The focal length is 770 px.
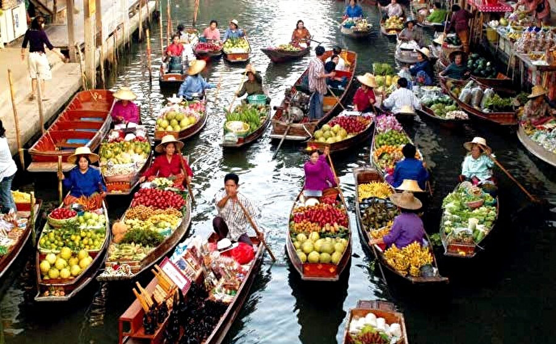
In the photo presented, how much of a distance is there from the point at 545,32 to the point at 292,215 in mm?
8474

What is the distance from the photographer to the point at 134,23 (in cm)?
2730

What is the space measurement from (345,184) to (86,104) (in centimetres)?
642

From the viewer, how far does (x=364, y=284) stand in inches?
436

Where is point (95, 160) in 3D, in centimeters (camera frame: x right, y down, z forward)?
(-301, -19, 1270)

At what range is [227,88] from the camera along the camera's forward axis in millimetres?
20906

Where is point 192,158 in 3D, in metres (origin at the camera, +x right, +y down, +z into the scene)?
(-1.77, -0.28, 15.95)

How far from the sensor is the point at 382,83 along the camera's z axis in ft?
64.3

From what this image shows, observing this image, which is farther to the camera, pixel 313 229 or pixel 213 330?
pixel 313 229

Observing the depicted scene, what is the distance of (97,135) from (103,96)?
2.77 meters

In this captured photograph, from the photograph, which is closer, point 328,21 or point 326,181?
point 326,181

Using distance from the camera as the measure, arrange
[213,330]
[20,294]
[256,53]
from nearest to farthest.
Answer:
[213,330] → [20,294] → [256,53]

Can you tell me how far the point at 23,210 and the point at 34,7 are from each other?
14.7 metres

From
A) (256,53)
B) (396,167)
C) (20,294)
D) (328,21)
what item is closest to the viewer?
(20,294)

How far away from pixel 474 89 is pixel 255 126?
5.30 metres

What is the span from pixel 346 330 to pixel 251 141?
8.11m

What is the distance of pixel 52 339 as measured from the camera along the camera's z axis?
9727 millimetres

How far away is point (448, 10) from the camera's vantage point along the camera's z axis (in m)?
28.8

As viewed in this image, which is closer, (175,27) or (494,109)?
(494,109)

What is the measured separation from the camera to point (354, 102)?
17.0 m

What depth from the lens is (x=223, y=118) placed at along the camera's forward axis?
1823 centimetres

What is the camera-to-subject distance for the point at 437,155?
1616 centimetres

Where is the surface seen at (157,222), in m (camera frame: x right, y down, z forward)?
(-1.81, 0.75, 11.52)
